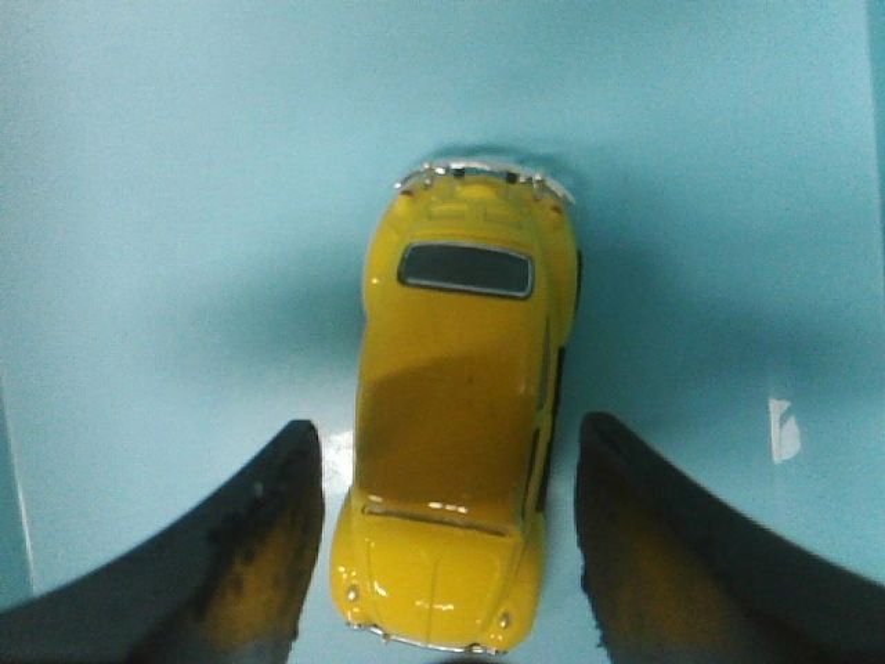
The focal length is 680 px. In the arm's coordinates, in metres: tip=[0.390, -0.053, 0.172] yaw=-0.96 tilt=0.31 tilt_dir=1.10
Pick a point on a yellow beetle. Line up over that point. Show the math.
Yellow beetle: pixel (465, 469)
Spot straight below the gripper: (449, 474)
Offset right in the picture ≈ 0.003 m
Offset up in the picture ≈ 0.001 m
Picture right, in the arm's axes = (cos(yaw), sin(yaw)) = (cos(-0.96), sin(-0.96)) = (0.574, -0.819)
Picture up, in the arm's axes = (-sin(yaw), cos(yaw)) = (0.819, 0.574)
Move = offset right × picture right + offset up × picture up = 0.003 × (0.574, -0.819) + 0.001 × (0.819, 0.574) = (0.003, -0.002) m
Goal = tip + move = (0.390, -0.053) + (0.003, -0.002) = (0.393, -0.055) m
Length of the move = √(0.003² + (-0.002)²) = 0.004 m
Lined up already (within 0.02 m)? 0.004 < 0.02, so yes
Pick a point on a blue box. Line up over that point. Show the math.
Blue box: pixel (166, 209)
Spot straight below the gripper: (449, 474)
Offset right in the picture ≈ -0.078 m
Offset up in the picture ≈ 0.049 m
Picture right, in the arm's axes = (cos(yaw), sin(yaw)) = (cos(-0.96), sin(-0.96)) = (0.574, -0.819)
Picture up, in the arm's axes = (-sin(yaw), cos(yaw)) = (0.819, 0.574)
Move = offset right × picture right + offset up × picture up = -0.078 × (0.574, -0.819) + 0.049 × (0.819, 0.574) = (-0.005, 0.092) m
Goal = tip + move = (0.390, -0.053) + (-0.005, 0.092) = (0.385, 0.039) m
Length of the move = √((-0.005)² + 0.092²) = 0.092 m
Lined up already (within 0.02 m)? 0.092 ≥ 0.02, so no
